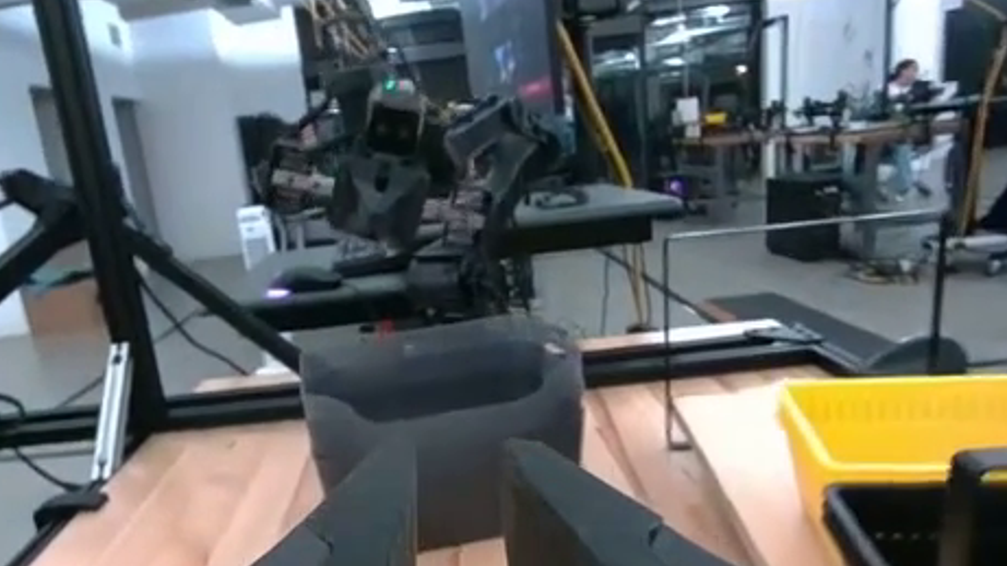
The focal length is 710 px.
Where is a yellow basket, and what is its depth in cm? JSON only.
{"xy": [877, 431], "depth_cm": 39.9}
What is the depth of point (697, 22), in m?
4.483
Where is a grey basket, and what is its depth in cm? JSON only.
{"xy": [459, 387], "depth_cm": 60.9}
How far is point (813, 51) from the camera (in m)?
4.235
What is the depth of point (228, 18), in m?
4.893
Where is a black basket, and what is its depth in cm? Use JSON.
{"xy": [964, 540], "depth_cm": 18.3}
